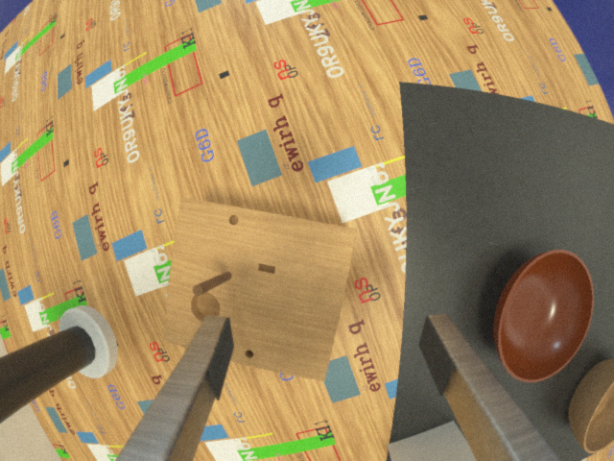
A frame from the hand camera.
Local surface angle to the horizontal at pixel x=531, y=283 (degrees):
4
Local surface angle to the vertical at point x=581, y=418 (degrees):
8
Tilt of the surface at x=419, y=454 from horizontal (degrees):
90
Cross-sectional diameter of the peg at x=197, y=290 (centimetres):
0.6
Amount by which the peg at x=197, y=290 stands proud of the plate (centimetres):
5.4
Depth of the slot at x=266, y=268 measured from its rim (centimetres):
0.7
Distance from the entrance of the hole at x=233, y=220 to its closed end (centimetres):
0.7
